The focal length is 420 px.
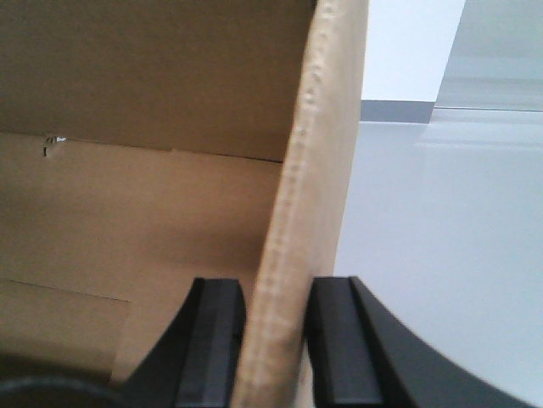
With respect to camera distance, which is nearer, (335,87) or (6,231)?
(335,87)

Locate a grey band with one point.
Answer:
[398, 111]

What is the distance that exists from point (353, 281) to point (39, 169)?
14.03 inches

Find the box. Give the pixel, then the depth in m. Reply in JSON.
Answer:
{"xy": [128, 195], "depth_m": 0.343}

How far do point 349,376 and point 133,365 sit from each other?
291 millimetres

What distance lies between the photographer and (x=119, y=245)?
32.8cm

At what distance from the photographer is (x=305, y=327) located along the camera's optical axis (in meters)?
0.101

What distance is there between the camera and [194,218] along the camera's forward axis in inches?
13.06

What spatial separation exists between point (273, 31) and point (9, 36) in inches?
5.90

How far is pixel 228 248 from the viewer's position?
33.1 cm

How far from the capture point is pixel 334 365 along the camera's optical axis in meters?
0.080

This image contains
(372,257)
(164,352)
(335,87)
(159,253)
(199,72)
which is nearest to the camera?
(164,352)

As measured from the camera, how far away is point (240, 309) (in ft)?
0.322

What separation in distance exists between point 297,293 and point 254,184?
270 mm

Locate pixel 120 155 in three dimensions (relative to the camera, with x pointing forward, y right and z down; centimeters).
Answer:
(36.0, -12.9, -2.9)

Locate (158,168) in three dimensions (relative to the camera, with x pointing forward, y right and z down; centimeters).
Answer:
(35.2, -9.5, -1.8)

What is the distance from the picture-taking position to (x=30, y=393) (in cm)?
32.0

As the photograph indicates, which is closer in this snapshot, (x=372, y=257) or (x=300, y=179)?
(x=300, y=179)

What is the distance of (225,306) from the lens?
95 mm
